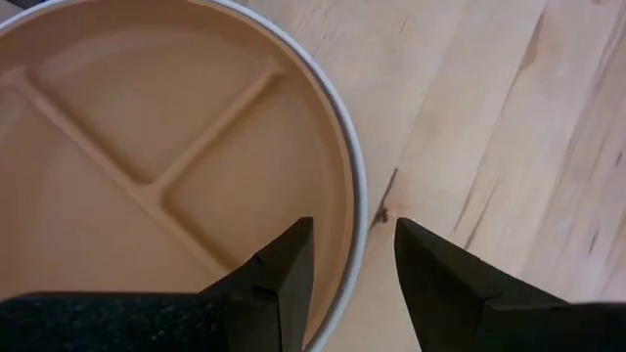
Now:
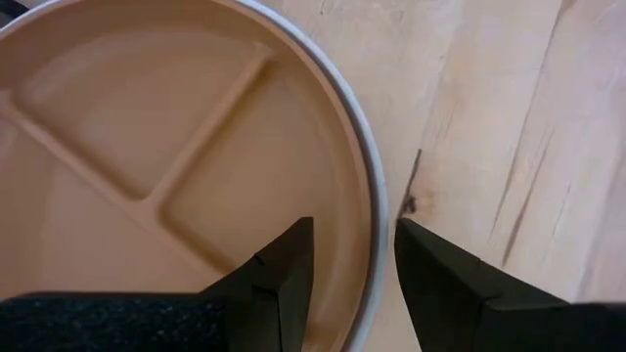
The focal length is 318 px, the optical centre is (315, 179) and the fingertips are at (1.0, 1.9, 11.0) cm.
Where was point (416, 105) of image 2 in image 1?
[397, 129]
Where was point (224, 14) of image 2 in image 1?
[238, 26]
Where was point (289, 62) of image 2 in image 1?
[295, 78]
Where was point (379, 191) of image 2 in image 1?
[361, 200]
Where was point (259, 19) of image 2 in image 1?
[270, 36]
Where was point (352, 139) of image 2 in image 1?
[344, 153]
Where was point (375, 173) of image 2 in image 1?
[359, 185]
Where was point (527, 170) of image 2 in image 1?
[481, 197]
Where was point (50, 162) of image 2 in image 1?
[56, 138]
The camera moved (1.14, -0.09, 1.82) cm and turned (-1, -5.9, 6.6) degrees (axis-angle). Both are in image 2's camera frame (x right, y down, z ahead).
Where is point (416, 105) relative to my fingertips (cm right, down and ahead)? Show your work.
Match in image 1: (397, 129)
Lens distortion: small
Corrected for the turn = (397, 129) rotated by (1, 5.9, -6.6) degrees = (426, 110)
Disparity in x = 426 - 416 = 10 px
Pixels from centre = 426 - 315 = 111 px
Depth = (focal length · move right - pixels from centre · move ahead) / disparity = (318 · 1.14 - 111 · 1.82) / 10 = (362.52 - 202.02) / 10 = 160.5 / 10 = 16.1 cm
Right of the camera = (x - centre x) · depth / focal length = (416 - 315) · 16.1 / 318 = 5.1 cm
Down from the camera = (y - centre y) · depth / focal length = (105 - 179) · 16.1 / 318 = -3.7 cm
Offset = (right, down, depth) - fingertips = (5.1, -3.7, 16.1) - (1.0, 1.9, 11.0) = (4.1, -5.6, 5.1) cm
If I closed now, would that point be between the fingertips? no
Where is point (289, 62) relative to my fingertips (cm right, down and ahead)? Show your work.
Match in image 1: (295, 78)
Lens distortion: small
Corrected for the turn = (295, 78) rotated by (1, 5.9, -6.6) degrees = (316, 73)
Disparity in x = 316 - 289 = 27 px
Pixels from centre = 316 - 315 = 1 px
Depth = (focal length · move right - pixels from centre · move ahead) / disparity = (318 · 1.14 - 1 · 1.82) / 27 = (362.52 - 1.82) / 27 = 360.7 / 27 = 13.4 cm
Right of the camera = (x - centre x) · depth / focal length = (289 - 315) · 13.4 / 318 = -1.1 cm
Down from the camera = (y - centre y) · depth / focal length = (62 - 179) · 13.4 / 318 = -4.9 cm
Offset = (right, down, depth) - fingertips = (-1.1, -4.9, 13.4) - (1.0, 1.9, 11.0) = (-2.1, -6.8, 2.4) cm
If I closed now, would that point be between the fingertips? no
